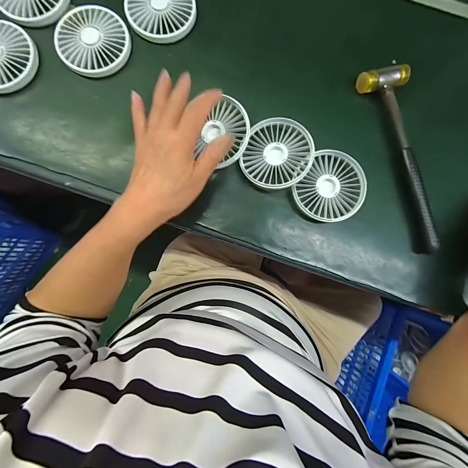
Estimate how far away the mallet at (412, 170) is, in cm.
30.1
